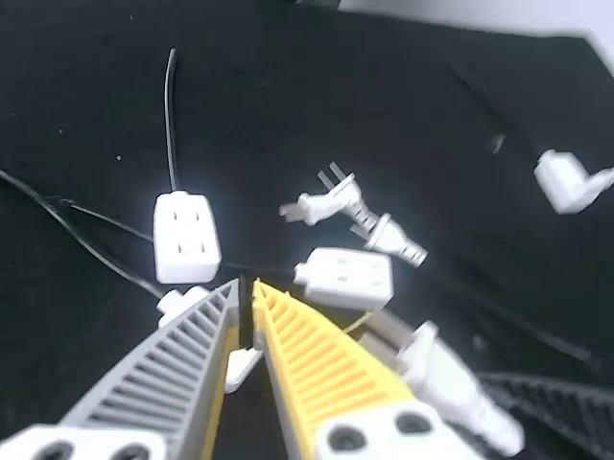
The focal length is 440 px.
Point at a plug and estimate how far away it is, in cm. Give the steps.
Position in the image: (186, 244)
Endpoints: (153, 238), (216, 235)
Apparent size = sqrt((216 - 153)**2 + (238 - 235)**2) = 63 px
Real size ~ 3.2 cm
Depth = focal length * real size / apparent size = 440 * 3.2 / 63 = 22.3 cm
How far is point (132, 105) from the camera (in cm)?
29.1
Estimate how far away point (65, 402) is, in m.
0.19
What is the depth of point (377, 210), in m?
0.31
